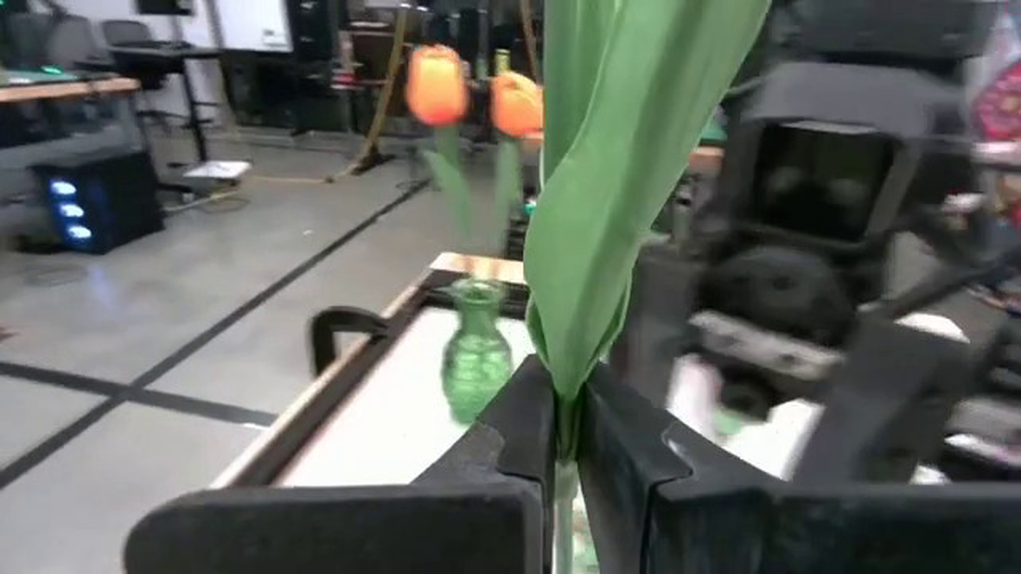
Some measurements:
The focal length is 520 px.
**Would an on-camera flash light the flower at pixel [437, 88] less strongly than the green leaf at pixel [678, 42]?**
yes

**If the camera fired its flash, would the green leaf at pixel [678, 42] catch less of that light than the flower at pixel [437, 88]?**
no

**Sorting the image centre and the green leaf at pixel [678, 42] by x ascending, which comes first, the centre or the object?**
the centre

